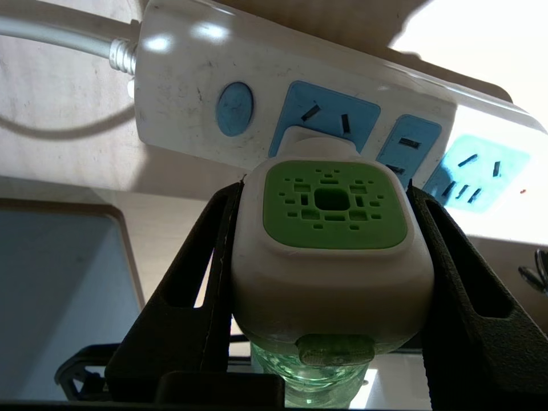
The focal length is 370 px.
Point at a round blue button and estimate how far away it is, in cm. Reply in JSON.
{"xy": [234, 107], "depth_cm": 13.6}
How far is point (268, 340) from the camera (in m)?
0.087
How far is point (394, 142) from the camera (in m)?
0.147
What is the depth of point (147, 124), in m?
0.141
